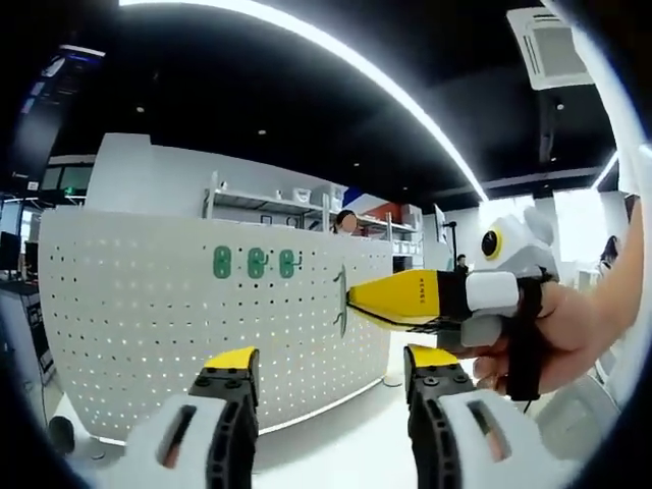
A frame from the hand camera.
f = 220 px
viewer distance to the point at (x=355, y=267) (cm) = 43.5
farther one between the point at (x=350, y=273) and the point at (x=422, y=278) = point at (x=350, y=273)
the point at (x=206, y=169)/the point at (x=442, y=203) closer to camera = point at (x=206, y=169)
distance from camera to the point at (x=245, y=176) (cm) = 277.5
